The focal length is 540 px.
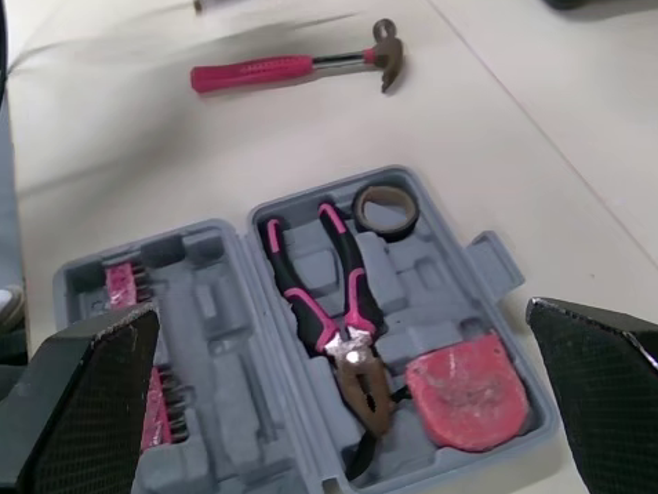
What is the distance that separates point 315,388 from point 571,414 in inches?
8.45

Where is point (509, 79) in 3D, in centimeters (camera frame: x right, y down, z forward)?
(14.6, -13.6, 45.4)

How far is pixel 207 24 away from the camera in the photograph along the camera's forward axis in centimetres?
51.0

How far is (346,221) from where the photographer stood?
371mm

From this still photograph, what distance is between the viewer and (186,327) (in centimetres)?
32.3

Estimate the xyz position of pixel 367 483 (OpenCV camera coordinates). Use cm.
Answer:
(1.9, 12.0, 26.9)

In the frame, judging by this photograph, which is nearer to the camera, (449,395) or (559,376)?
(559,376)

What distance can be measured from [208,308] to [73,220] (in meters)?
0.14

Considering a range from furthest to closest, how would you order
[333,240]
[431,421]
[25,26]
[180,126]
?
[25,26] > [180,126] > [333,240] > [431,421]

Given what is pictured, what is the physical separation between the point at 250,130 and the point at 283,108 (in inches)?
1.36

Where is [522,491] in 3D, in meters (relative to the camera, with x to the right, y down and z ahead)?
(0.098, 0.125, 0.274)

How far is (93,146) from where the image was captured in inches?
16.99

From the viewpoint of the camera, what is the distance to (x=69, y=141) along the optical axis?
1.432 feet

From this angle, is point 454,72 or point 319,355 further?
point 454,72

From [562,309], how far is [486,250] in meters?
0.24

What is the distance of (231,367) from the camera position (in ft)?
0.99

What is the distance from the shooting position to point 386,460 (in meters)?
0.28

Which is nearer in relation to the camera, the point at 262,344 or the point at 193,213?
the point at 262,344

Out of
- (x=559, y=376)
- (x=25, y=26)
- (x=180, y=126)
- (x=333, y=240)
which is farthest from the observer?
(x=25, y=26)

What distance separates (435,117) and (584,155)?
0.11m

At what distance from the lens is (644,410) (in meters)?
0.07

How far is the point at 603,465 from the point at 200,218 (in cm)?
33.3

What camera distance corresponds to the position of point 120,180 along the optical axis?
1.341 feet
